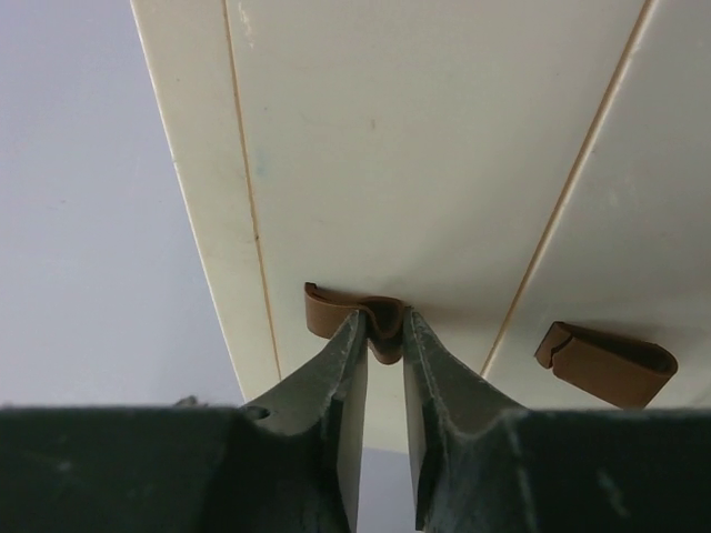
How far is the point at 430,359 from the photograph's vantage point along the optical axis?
10.2 cm

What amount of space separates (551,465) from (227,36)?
9.5 centimetres

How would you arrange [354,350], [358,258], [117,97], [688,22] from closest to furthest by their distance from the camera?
1. [688,22]
2. [354,350]
3. [358,258]
4. [117,97]

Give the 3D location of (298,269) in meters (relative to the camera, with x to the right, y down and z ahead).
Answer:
(-0.017, 0.001, 0.144)

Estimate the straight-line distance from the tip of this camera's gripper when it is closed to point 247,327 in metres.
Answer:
0.053

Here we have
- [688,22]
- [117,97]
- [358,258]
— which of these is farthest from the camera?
[117,97]

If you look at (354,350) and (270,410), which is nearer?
(270,410)

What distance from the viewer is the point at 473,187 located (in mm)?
110

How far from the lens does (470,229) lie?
119mm

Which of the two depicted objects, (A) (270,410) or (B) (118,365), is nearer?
(A) (270,410)

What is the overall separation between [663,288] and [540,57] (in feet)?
0.238

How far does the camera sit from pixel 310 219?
0.128 m

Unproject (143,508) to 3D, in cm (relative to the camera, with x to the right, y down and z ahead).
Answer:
(-1.3, 1.5, 3.1)

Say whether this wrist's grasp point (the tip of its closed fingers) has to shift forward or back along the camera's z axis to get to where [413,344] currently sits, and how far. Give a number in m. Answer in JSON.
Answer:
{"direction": "back", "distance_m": 0.035}

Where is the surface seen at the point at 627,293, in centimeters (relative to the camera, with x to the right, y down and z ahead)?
(7.3, 0.7, 12.4)

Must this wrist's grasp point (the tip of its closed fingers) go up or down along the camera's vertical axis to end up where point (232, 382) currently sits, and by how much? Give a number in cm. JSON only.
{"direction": "down", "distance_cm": 9.1}

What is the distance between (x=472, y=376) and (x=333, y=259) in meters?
0.059

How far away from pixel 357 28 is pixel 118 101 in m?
0.435

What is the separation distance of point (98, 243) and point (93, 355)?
0.348 feet

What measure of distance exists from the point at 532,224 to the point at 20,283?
507 mm

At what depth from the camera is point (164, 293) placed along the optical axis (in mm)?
458

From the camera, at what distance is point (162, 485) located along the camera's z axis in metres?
0.032

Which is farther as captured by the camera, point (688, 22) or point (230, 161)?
point (230, 161)

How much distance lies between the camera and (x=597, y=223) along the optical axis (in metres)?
0.109

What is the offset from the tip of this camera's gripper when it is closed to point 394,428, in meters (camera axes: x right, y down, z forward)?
(0.009, 0.058, 0.072)

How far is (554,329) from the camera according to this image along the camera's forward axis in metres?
0.137

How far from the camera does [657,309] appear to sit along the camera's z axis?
0.411 feet
